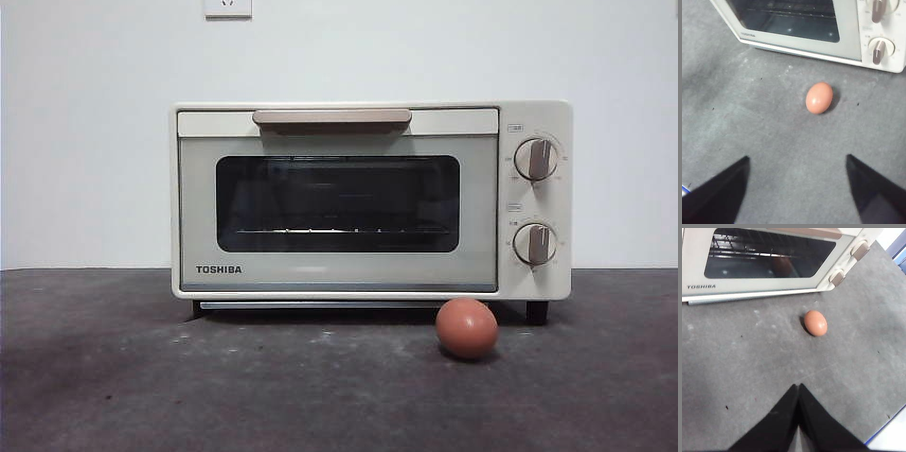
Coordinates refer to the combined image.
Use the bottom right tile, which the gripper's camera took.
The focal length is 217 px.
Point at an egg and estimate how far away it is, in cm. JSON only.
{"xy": [815, 322], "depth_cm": 45.1}
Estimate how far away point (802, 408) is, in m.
0.09
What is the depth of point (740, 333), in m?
0.38
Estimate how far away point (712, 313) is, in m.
0.38
